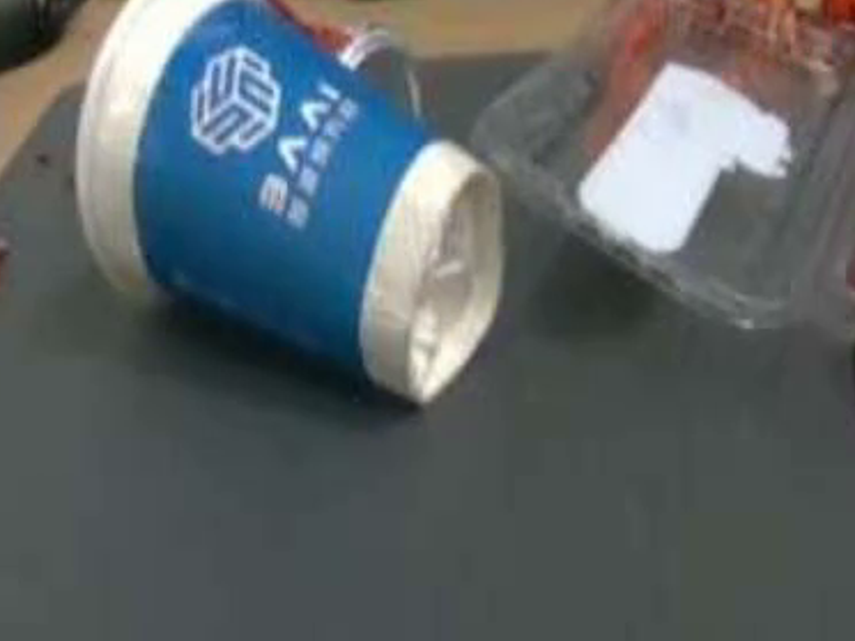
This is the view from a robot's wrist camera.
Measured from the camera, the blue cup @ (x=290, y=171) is 31.9 cm away.
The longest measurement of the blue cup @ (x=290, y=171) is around 13.7 cm.
